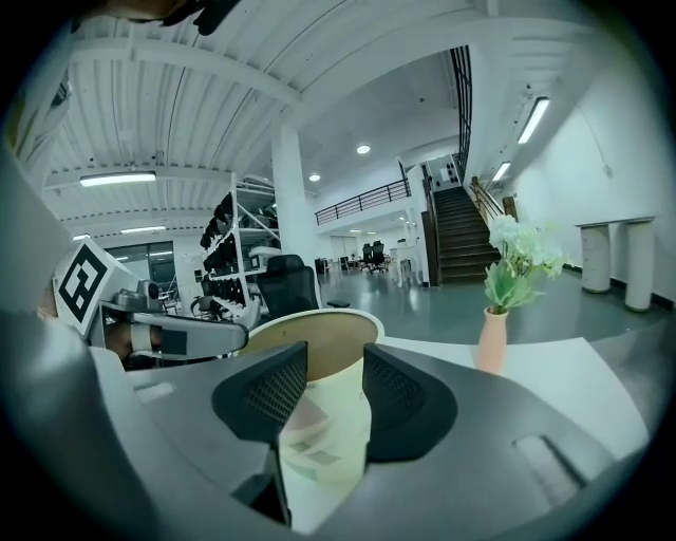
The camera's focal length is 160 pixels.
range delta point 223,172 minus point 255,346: 6.5 ft
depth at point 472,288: 6.2 ft
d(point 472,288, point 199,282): 20.7 ft
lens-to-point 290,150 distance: 5.0 ft
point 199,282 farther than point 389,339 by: 11.2 ft
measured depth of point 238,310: 4.8 ft
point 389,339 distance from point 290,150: 6.5 ft
